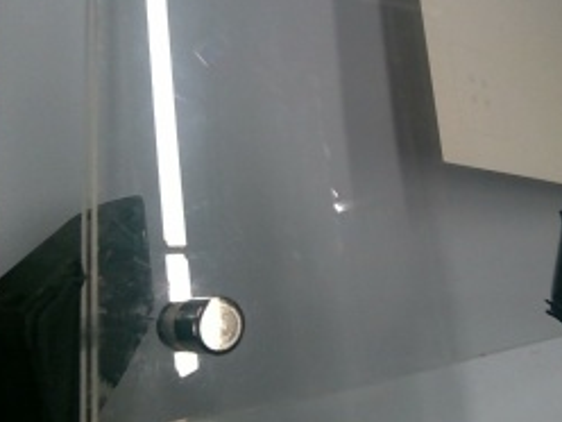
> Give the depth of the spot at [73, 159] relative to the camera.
10.8 cm.
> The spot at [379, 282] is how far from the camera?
14.5 cm.
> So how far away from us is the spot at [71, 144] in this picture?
10.8 cm.
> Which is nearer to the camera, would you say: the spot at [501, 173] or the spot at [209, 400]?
The spot at [209, 400].
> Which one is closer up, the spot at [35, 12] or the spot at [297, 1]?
The spot at [35, 12].
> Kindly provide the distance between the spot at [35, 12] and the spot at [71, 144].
3.0 cm.
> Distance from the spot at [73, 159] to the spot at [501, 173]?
14.7 cm.
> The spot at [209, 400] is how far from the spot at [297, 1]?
11.4 cm.
